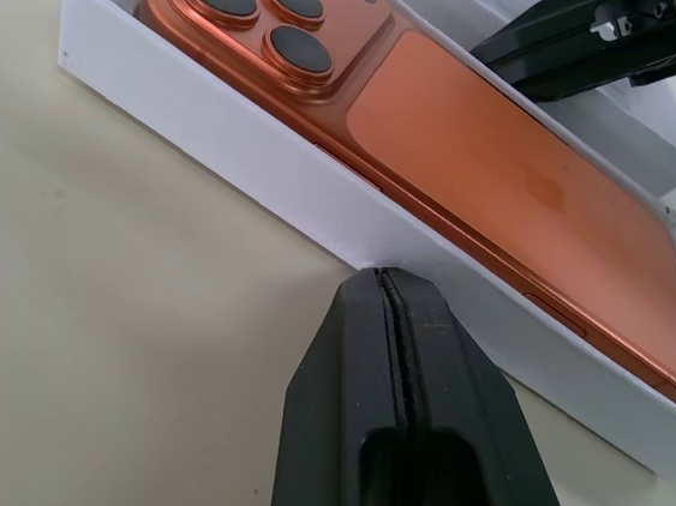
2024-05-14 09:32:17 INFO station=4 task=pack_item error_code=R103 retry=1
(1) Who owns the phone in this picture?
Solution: I can't tell from the photo who owns it.
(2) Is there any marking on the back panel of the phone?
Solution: Yes, there is a faint, slightly darker logo that looks like an apple.
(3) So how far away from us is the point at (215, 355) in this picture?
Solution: 86 mm
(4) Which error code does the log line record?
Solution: The log line records error code R103.
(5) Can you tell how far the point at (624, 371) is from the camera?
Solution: 95 mm
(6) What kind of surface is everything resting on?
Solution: A plain, pale cream surface
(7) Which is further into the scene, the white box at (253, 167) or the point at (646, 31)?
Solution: the point at (646, 31)
